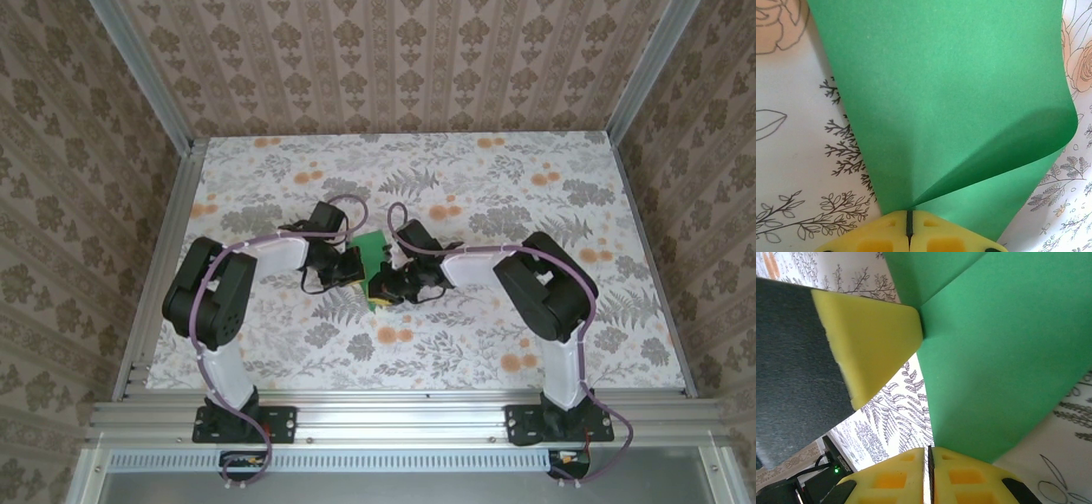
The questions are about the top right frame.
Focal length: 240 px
I want to know the distance between the gripper fingertips and the sheet at (952,96). (in centimeters) Approximately 5.0 cm
